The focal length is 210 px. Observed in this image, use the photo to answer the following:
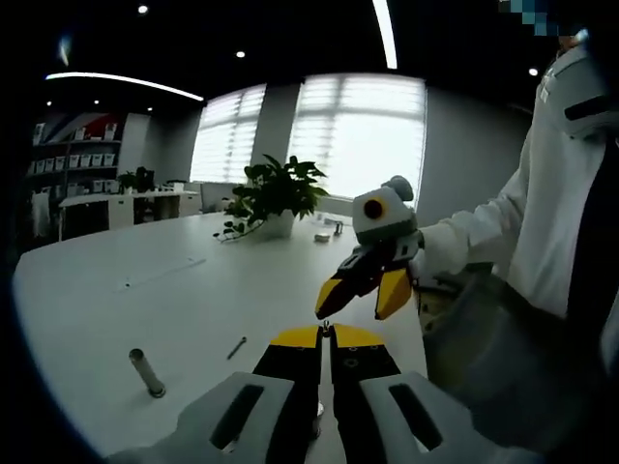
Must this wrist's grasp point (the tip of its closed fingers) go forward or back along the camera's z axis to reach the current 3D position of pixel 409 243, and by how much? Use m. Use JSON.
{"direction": "forward", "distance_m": 0.101}

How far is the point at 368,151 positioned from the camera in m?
2.35

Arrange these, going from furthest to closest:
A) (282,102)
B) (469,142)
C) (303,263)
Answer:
(282,102) → (469,142) → (303,263)

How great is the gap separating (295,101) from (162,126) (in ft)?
13.43

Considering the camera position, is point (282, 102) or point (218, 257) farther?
point (282, 102)

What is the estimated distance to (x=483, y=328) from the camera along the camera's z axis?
0.708ft

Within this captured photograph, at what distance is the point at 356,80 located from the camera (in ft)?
7.21

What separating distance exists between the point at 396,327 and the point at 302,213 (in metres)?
0.75

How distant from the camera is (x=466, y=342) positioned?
0.23m

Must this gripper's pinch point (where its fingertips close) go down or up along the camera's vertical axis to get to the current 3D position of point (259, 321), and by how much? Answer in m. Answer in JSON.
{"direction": "down", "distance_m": 0.090}

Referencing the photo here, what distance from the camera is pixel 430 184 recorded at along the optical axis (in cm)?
211.0

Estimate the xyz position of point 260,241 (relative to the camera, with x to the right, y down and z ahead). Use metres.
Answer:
(-0.244, 0.021, 0.791)

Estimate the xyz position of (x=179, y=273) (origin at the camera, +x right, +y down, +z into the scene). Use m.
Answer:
(-0.354, 0.093, 0.414)

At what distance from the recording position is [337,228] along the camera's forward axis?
1.10 metres

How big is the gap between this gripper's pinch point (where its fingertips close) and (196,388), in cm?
20.0

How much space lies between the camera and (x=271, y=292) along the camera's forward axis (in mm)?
428

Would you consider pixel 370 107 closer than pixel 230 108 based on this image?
Yes

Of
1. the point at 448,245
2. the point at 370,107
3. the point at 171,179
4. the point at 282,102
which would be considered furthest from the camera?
the point at 171,179

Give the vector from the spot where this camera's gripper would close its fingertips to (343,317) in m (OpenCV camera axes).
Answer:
(0.039, 0.100, 0.260)

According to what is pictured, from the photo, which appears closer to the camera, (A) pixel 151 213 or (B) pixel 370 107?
(B) pixel 370 107

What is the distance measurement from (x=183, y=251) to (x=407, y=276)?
63.0 cm

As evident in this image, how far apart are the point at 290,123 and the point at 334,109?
64.7 cm

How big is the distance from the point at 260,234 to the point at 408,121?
2.29 meters

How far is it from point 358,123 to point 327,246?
2.13 metres

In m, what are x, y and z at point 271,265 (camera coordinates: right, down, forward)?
(-0.147, 0.086, 0.578)

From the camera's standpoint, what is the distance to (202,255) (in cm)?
54.4

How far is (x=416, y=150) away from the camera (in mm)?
2143
